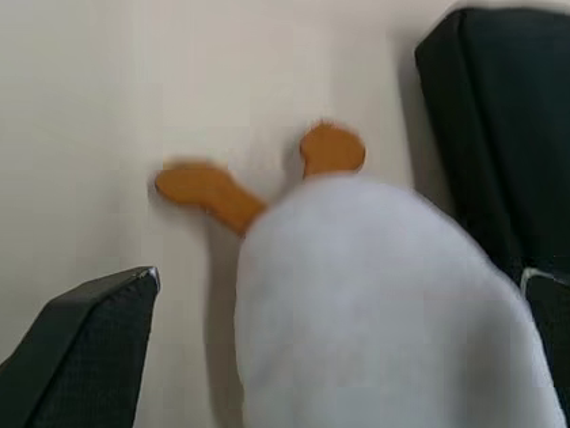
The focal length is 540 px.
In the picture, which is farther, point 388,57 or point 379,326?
point 388,57

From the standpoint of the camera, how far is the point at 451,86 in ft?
0.61

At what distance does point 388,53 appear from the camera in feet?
0.71

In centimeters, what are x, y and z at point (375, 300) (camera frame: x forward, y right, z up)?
(10.3, 1.8, -1.7)

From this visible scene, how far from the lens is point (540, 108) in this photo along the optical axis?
0.18 meters

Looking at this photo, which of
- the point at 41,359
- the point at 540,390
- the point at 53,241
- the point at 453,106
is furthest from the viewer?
the point at 453,106

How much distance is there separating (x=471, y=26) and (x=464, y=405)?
14.4 cm

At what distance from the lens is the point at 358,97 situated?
197 millimetres

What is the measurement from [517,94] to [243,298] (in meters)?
0.12

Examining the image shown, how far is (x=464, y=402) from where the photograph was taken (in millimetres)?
92

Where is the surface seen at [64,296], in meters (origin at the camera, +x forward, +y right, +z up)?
(0.080, -0.033, -0.012)

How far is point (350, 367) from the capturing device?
98mm

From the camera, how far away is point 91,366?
7.1cm

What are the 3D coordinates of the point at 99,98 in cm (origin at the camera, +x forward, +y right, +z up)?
(15.5, -5.3, 3.3)

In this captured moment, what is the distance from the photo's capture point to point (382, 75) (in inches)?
8.22

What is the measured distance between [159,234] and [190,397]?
43 mm

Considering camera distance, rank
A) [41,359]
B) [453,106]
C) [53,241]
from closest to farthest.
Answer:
[41,359] < [53,241] < [453,106]

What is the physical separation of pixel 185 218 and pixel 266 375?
5.3cm

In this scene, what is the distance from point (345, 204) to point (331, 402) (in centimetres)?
4.4

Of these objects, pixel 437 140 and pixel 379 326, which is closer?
pixel 379 326

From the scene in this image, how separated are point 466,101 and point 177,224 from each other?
106mm

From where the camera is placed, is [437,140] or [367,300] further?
[437,140]

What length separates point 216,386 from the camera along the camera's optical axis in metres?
0.12
